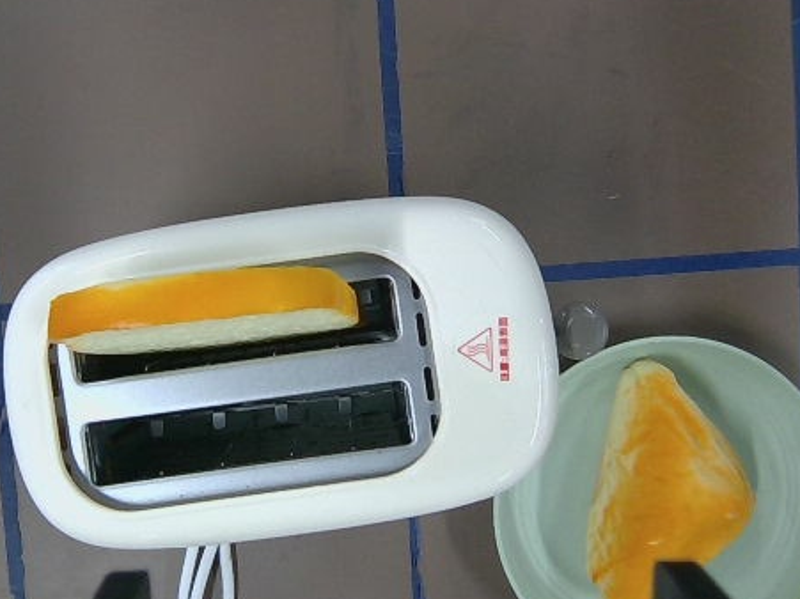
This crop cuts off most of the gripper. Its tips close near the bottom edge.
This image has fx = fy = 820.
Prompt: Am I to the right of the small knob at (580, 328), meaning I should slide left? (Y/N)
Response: N.

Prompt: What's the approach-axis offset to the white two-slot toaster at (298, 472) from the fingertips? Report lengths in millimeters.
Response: The white two-slot toaster at (298, 472): 162 mm.

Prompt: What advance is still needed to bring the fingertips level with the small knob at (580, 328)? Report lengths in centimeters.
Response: That'd be 18.7 cm.

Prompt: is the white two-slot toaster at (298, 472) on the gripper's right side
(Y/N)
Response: N.

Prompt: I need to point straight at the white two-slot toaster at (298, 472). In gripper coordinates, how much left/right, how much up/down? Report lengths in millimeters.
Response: Move 28 mm left and 32 mm down.

